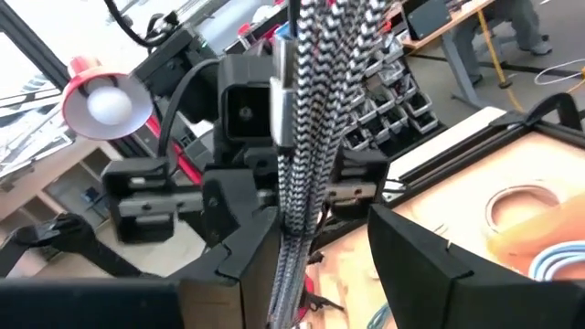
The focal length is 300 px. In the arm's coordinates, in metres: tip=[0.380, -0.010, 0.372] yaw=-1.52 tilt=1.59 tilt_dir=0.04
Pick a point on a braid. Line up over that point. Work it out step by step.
Braid: at (311, 119)
Spot straight below the gripper: below the image
Offset right in the image: about 0.018 m
Offset up in the image: about -0.015 m, after correcting for the viewing angle (in raw pixels, the point is above the landing spot)
Image right, in the arm's axes = (cos(yaw), sin(yaw)) = (cos(-1.52), sin(-1.52)) = (0.051, -0.999)
Image up, in the arm's axes = (-sin(yaw), cos(yaw)) = (0.999, 0.051)
Move = offset right * image right + offset up * image up = 0.018 * (0.051, -0.999) + (-0.015) * (0.999, 0.051) = (-0.014, -0.019) m
New position = tip + move = (0.380, -0.010) + (-0.014, -0.019) = (0.366, -0.029) m
Distance to move = sqrt((-0.014)^2 + (-0.019)^2) = 0.024 m
Already lined up (within 0.02 m)? 0.024 >= 0.02, so no
